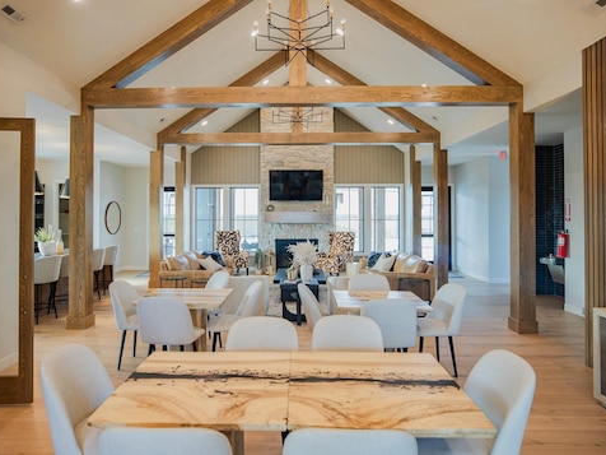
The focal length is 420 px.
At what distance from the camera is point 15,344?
3.70 meters

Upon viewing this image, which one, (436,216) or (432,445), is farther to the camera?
(436,216)

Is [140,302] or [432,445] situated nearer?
[432,445]

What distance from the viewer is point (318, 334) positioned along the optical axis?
7.63 ft

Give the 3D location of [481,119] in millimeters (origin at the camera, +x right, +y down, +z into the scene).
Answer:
(2801, -1699, 6640)

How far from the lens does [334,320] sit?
2.35m

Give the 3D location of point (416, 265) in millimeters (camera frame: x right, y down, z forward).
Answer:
(1784, 600, 6612)

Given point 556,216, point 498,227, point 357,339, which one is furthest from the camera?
point 498,227

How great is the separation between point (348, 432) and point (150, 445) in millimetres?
598

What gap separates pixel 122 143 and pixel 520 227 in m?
6.65

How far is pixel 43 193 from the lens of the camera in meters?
9.63

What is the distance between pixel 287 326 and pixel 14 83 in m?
3.79

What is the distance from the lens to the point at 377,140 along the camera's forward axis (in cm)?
840

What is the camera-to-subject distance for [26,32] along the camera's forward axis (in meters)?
3.91

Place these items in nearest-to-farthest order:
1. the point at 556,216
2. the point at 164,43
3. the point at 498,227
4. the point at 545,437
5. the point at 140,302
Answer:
the point at 545,437
the point at 140,302
the point at 164,43
the point at 556,216
the point at 498,227

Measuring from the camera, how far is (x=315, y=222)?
1038cm

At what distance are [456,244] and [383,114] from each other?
4.62 m

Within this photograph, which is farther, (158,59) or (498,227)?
(498,227)

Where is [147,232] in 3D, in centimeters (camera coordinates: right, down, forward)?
(-444, 14, 1169)

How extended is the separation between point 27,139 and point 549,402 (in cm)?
452

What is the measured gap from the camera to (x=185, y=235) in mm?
10612

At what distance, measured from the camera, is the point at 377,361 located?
79.7 inches

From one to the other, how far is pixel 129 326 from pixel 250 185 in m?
7.87
